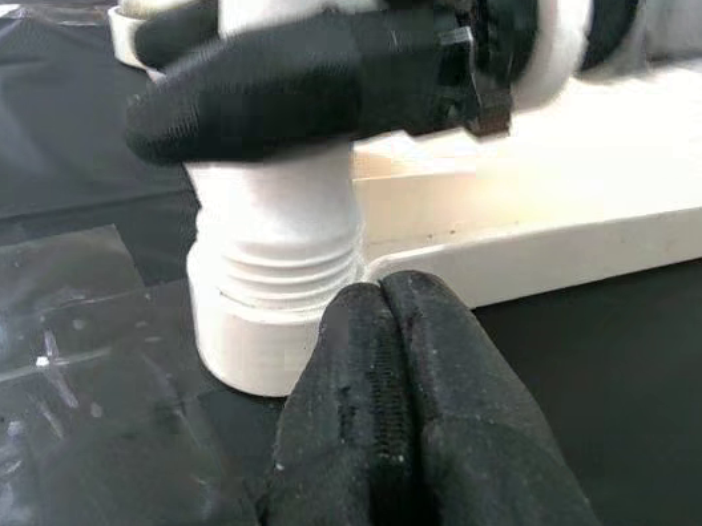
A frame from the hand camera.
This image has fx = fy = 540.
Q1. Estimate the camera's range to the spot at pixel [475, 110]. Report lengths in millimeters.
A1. 123 mm, roughly.

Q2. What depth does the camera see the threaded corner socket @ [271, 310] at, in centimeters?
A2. That's 14.8 cm.

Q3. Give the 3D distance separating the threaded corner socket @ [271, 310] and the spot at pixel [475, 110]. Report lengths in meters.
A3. Best guess: 0.073 m.

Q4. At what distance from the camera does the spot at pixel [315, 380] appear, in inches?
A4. Roughly 2.7 in from the viewpoint.

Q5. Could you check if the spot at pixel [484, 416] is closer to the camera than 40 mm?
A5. No.

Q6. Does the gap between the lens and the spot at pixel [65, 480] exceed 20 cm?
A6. No.

